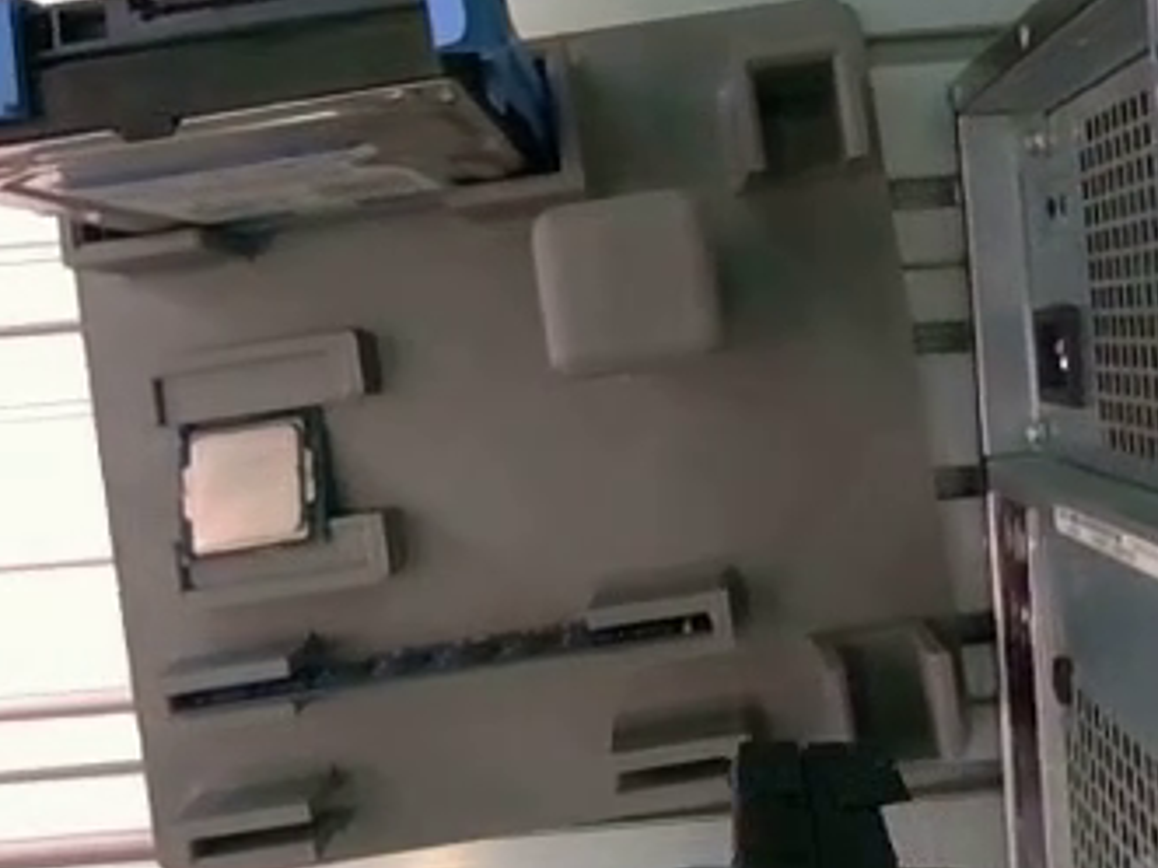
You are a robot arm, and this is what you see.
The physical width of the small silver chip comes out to 3.4 cm.
